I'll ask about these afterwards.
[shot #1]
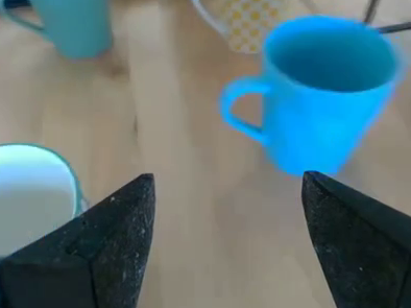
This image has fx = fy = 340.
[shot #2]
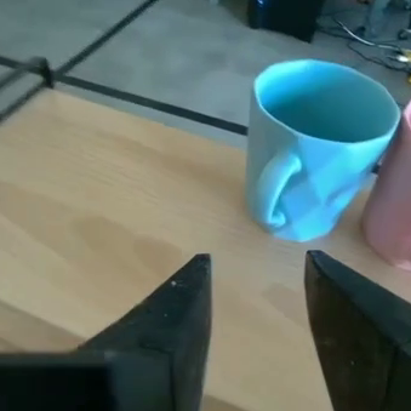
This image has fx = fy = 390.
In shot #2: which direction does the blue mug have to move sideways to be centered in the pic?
Left
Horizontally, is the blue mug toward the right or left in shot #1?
Right
